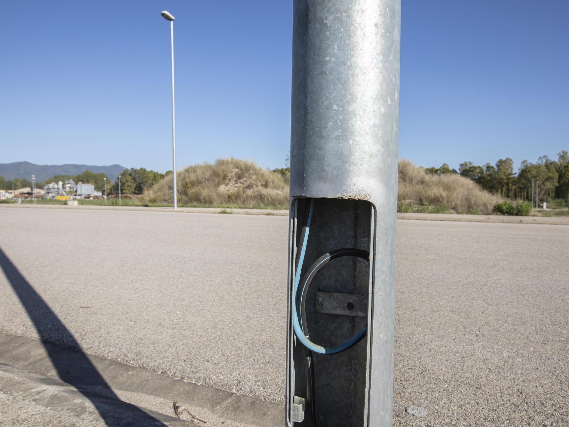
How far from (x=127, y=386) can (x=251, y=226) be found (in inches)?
370

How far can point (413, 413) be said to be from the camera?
2356 millimetres

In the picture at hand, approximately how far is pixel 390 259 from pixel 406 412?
63.8 inches

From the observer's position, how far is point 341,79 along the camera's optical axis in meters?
1.09

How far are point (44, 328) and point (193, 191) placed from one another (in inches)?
977

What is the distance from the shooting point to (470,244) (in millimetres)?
8632

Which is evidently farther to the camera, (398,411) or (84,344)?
(84,344)

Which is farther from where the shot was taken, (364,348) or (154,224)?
(154,224)

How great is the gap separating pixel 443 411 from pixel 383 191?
1803mm

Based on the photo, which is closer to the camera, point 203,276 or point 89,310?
point 89,310

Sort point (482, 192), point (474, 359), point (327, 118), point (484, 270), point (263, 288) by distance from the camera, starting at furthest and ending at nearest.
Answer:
1. point (482, 192)
2. point (484, 270)
3. point (263, 288)
4. point (474, 359)
5. point (327, 118)

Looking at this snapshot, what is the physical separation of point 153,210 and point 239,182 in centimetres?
926

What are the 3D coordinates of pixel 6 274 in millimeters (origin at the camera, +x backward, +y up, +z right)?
(-5952, -831, -3817)

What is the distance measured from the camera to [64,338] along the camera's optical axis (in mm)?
3553

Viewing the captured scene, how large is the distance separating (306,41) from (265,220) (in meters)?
13.3

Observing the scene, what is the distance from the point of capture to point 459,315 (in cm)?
401

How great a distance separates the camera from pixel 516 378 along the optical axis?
2.74 m

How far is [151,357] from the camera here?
123 inches

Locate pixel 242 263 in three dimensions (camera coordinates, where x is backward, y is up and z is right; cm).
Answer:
(-657, -76, -64)

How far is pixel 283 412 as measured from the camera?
250 centimetres

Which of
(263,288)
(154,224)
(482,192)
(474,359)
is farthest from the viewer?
(482,192)

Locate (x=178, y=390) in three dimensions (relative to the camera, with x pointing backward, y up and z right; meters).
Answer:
(-2.67, -1.09, -0.66)

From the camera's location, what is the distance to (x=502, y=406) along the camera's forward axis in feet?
7.90
